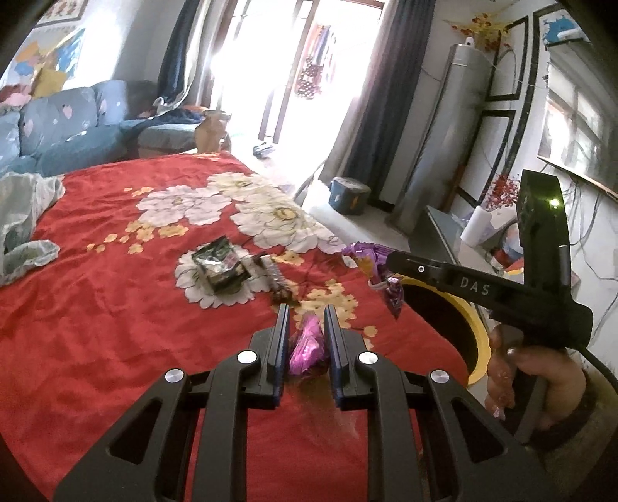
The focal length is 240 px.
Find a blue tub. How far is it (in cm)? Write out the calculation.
Pixel: (350, 195)
Opposite edges: (329, 190), (367, 203)
Apparent size = √((367 − 329)² + (203 − 190)²) = 40 px
True size ≈ 33.3 cm
Distance = focal length × true size / apparent size = 240 × 33.3 / 40 = 199.8 cm
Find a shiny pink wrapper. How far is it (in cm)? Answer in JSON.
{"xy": [307, 348], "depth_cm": 9.2}
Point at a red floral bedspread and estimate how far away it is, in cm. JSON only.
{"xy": [116, 328], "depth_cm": 15.7}
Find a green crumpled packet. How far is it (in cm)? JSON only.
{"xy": [220, 265], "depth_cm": 24.7}
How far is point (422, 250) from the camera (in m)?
1.19
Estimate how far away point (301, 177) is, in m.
1.13
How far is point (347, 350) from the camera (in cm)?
8.3
